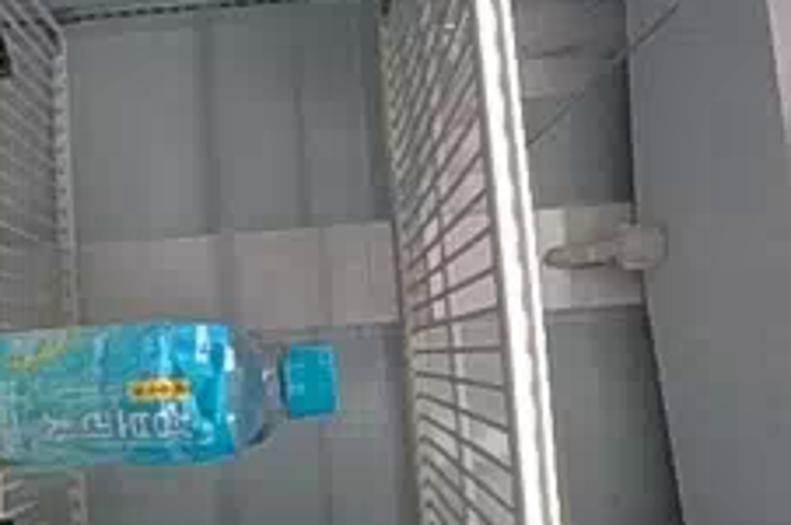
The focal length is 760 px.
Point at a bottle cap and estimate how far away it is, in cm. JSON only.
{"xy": [309, 365], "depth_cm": 33.0}
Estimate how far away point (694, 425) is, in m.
0.552
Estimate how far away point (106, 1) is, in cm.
61.6
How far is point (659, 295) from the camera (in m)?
0.587
